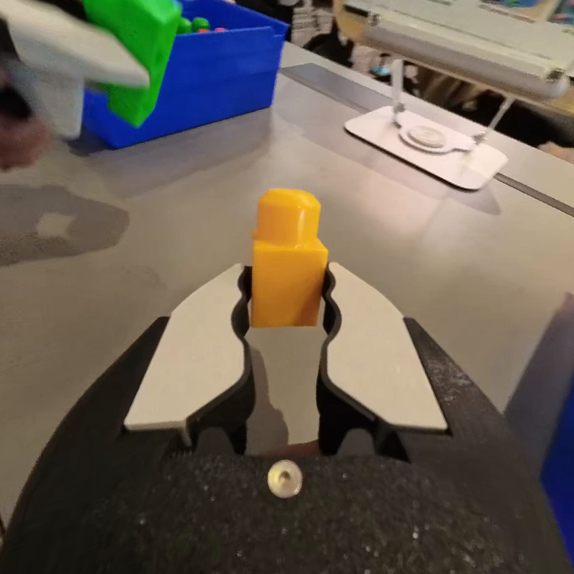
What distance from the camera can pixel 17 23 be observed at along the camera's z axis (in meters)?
0.124

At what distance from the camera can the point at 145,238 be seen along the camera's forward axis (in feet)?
0.833

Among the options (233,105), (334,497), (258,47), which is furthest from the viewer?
(233,105)

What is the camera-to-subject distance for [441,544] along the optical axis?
1.65 inches

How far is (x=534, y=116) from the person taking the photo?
113.0cm

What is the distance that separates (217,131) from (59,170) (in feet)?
0.645

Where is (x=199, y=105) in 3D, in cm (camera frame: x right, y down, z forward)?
(-11.7, -24.1, 37.0)

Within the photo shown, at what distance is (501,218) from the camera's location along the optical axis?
34.1cm

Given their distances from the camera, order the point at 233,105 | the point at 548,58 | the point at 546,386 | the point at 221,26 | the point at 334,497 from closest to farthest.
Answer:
the point at 334,497 → the point at 546,386 → the point at 548,58 → the point at 233,105 → the point at 221,26

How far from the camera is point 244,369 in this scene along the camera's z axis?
0.074 m

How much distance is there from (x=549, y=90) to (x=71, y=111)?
395 mm

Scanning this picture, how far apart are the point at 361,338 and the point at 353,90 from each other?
24.93 inches

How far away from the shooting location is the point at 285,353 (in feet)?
0.664

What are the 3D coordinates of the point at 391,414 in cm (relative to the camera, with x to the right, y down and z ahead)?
(2.4, 2.9, 6.4)

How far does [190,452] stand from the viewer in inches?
2.58

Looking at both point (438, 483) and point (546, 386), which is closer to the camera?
point (438, 483)

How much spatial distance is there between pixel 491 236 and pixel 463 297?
0.381 feet

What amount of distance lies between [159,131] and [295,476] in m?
0.420

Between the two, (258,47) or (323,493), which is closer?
(323,493)

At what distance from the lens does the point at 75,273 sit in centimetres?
22.3

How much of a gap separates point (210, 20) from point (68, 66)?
466mm

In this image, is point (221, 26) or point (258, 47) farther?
point (221, 26)

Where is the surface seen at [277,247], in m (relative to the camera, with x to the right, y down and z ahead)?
(-0.004, -0.016, 0.113)
